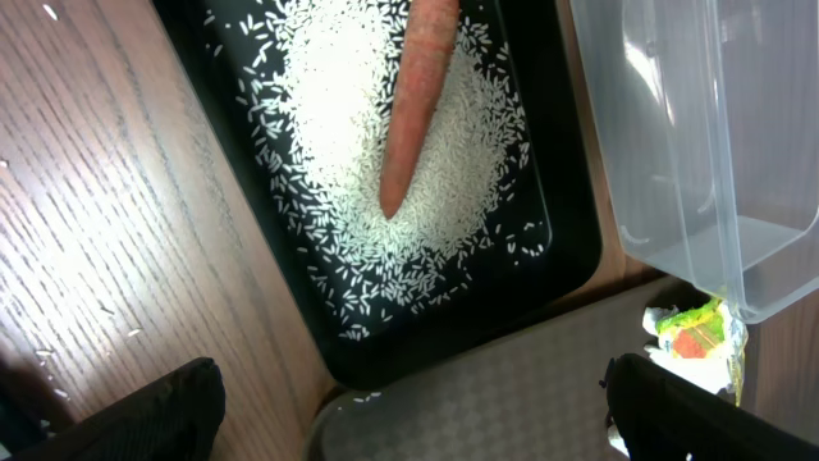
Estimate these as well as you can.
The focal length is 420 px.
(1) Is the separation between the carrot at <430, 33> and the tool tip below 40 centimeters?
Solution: yes
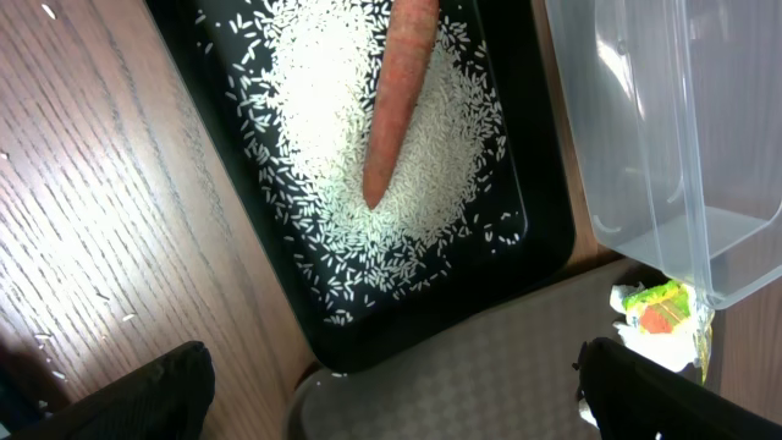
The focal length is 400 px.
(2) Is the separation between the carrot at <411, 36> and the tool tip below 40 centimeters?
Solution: yes
